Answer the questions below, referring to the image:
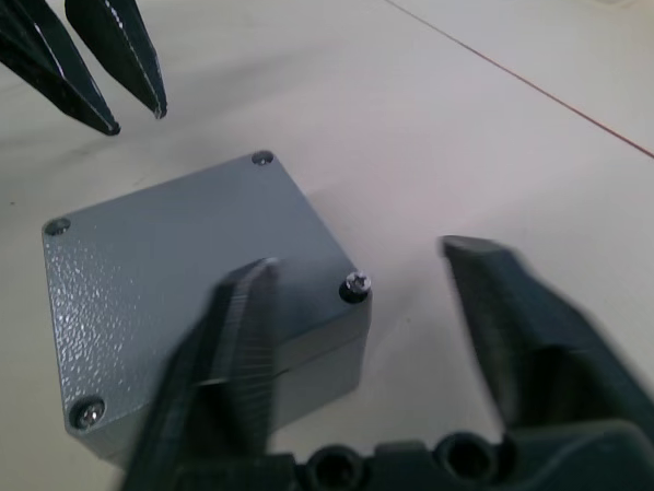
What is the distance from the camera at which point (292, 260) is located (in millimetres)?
115

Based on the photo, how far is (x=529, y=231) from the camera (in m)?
0.19

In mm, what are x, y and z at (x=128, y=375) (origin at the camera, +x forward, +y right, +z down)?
(95, -45, 30)

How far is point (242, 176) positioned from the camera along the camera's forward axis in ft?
0.46

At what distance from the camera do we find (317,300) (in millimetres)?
106

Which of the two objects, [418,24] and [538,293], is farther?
[418,24]

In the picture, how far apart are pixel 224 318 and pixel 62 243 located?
69 millimetres

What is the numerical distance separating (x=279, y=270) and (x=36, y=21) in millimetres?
103

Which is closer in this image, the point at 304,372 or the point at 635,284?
the point at 304,372

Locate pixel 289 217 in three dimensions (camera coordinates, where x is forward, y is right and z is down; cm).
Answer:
(12.7, -1.1, -0.8)

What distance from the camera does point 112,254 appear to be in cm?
11.8

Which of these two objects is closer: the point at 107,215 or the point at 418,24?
the point at 107,215

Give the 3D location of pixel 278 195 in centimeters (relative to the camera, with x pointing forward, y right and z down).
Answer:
(13.3, -1.5, -1.6)

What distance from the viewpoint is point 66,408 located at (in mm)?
87

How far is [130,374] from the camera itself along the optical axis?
96mm

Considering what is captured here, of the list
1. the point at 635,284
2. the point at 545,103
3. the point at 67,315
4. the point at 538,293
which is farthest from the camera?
the point at 545,103

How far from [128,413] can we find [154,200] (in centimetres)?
6.4

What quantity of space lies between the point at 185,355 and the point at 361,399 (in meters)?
0.08

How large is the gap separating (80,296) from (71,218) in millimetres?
28

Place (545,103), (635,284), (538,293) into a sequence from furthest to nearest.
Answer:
(545,103)
(635,284)
(538,293)

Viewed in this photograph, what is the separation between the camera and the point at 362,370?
5.73 inches

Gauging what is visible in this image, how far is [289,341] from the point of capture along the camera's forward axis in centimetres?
9.9
